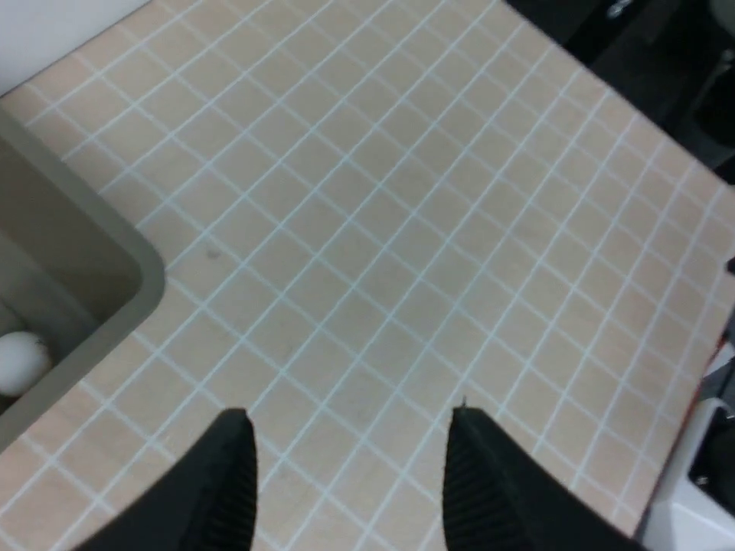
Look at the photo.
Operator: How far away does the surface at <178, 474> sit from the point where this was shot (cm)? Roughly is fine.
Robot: 9 cm
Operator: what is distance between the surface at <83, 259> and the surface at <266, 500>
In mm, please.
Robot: 203 mm
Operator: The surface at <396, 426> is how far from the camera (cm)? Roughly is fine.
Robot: 53 cm
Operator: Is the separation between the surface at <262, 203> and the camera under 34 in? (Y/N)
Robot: Y
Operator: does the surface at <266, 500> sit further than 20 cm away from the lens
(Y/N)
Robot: Y
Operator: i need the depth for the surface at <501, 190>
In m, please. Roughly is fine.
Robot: 0.67 m
